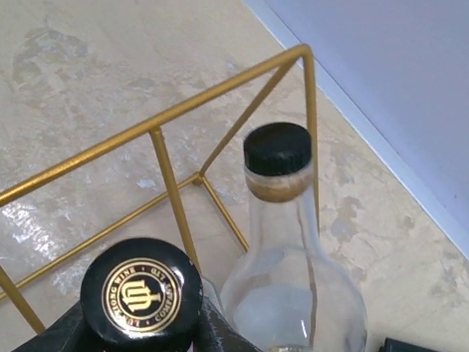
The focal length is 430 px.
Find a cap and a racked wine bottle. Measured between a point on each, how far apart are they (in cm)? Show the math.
Cap: at (277, 144), depth: about 17.6 cm
Racked wine bottle: at (144, 293), depth: about 10.9 cm
Gap in the image plane: about 7.2 cm
Depth gap = 17.6 - 10.9 = 6.7 cm
Distance = sqrt(gap in the image plane^2 + depth gap^2) = sqrt(7.2^2 + 6.7^2) = 9.8 cm
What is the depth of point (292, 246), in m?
0.210
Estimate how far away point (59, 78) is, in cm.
39.2
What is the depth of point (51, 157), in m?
0.377
